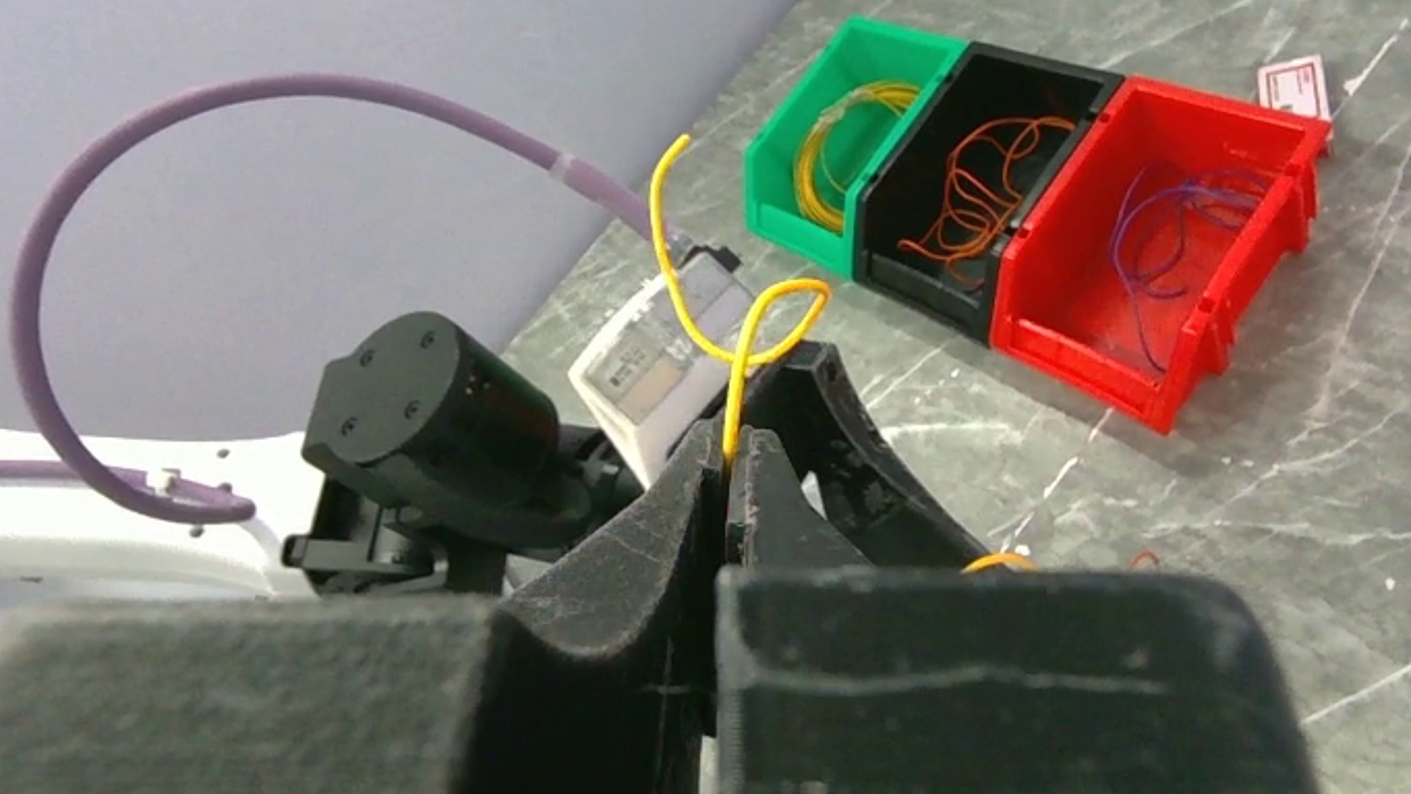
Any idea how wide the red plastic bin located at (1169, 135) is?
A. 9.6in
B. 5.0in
B
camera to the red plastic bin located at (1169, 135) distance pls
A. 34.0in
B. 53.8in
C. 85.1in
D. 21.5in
D
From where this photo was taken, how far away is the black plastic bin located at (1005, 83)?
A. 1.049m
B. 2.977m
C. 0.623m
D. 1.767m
C
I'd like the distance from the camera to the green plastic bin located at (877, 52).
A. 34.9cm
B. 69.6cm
B
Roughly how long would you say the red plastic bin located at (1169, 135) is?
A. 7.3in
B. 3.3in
A
